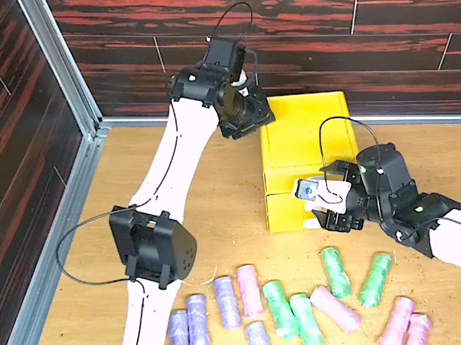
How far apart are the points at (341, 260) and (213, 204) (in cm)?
32.5
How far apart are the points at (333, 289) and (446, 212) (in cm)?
36.5
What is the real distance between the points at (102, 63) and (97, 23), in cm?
11.3
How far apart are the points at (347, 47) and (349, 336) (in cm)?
62.6
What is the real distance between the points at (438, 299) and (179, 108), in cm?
63.5
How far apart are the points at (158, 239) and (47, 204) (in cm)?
60.5
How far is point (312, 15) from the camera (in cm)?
101.9
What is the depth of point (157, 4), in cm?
99.1
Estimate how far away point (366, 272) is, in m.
0.959
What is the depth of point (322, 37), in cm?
104.9
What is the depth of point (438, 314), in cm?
90.0
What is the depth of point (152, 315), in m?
0.644
